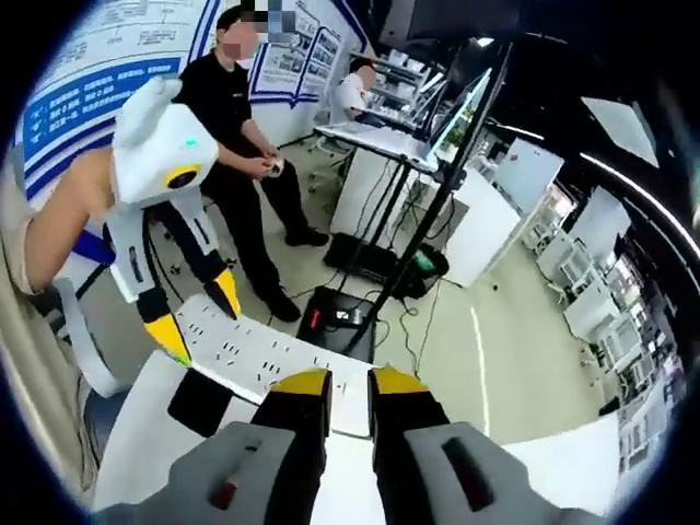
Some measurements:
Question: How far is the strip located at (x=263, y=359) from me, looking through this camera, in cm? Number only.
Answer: 18.9

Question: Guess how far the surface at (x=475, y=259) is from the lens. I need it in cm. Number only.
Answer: 153.1

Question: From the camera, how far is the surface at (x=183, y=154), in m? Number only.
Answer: 0.096

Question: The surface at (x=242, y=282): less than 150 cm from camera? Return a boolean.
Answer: True

